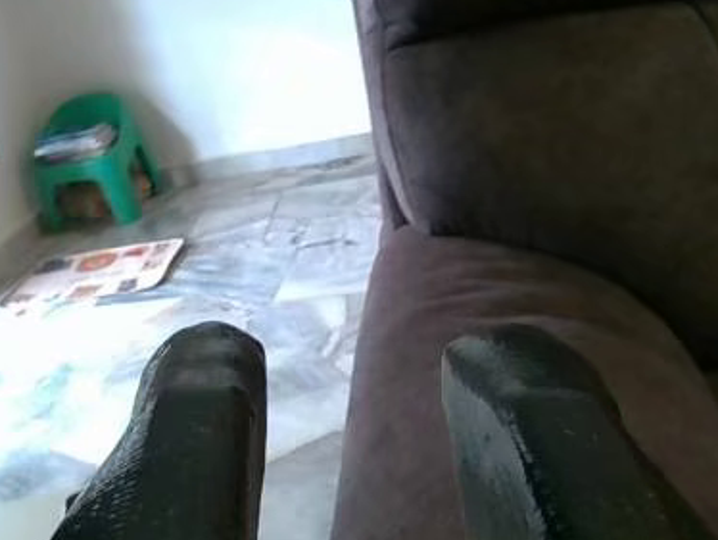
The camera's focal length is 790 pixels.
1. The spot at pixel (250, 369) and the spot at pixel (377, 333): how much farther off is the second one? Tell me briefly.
Around 0.525 metres, I think.
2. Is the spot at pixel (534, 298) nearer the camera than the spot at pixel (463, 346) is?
Nope
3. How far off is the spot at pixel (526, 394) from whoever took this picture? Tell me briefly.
Its depth is about 0.076 metres.
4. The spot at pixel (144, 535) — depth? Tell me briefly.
Maybe 0.058 metres.
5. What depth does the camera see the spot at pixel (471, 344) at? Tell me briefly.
It's about 0.096 metres away.
